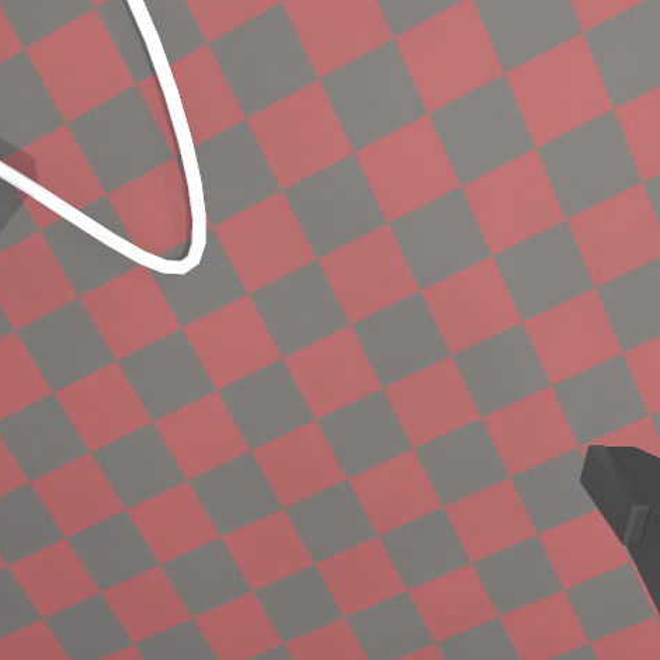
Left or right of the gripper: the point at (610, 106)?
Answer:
Right
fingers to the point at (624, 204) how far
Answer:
About 9.5 in
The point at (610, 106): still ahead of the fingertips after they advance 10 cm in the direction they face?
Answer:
Yes
